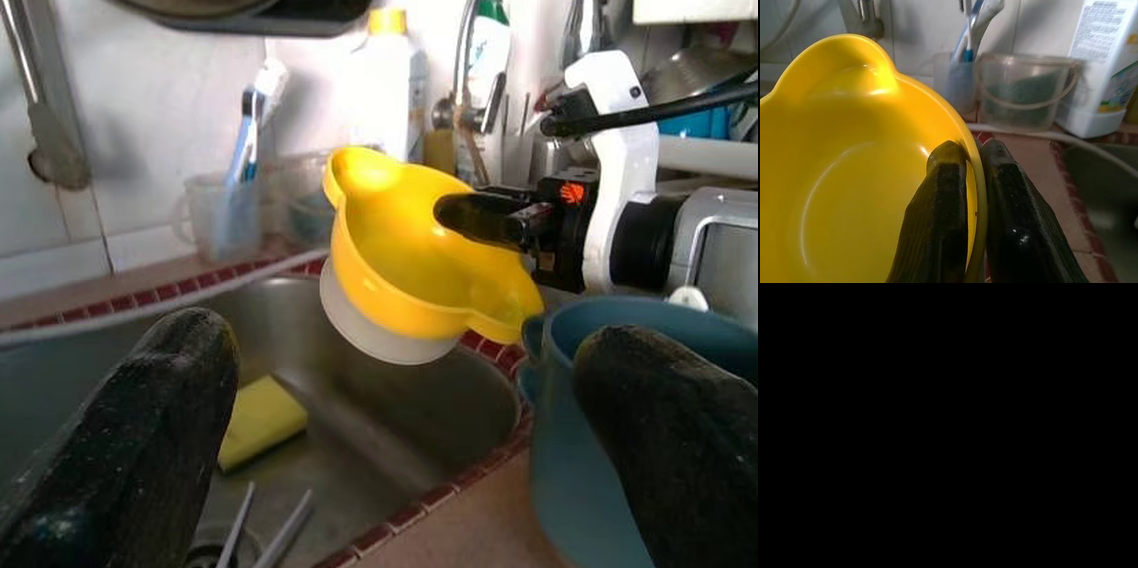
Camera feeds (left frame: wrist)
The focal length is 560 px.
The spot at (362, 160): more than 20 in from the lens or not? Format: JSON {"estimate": false}
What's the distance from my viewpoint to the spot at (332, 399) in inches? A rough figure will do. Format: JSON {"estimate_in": 22}
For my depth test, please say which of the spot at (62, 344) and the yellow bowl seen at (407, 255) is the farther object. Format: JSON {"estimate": "spot at (62, 344)"}
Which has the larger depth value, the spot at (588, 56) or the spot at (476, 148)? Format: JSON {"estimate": "spot at (476, 148)"}
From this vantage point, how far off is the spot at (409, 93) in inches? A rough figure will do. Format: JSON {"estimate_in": 23}
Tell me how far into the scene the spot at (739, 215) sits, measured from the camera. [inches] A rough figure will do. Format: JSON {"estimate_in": 9}
